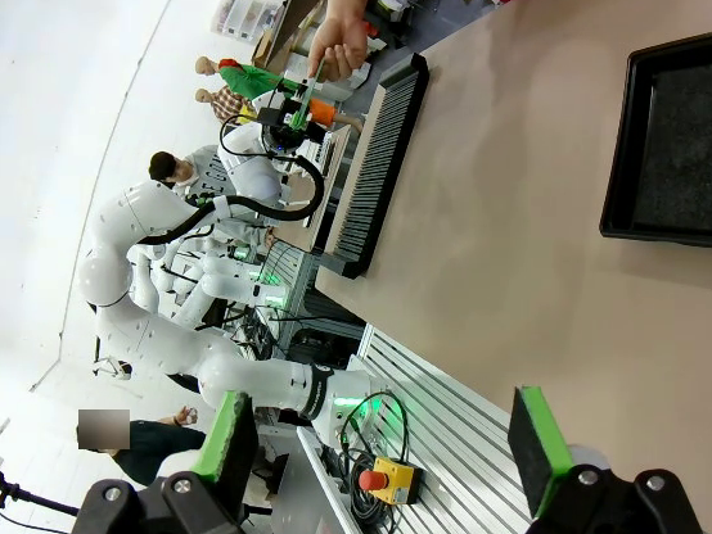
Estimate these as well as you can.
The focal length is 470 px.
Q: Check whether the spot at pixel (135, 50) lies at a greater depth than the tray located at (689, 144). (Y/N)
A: Y
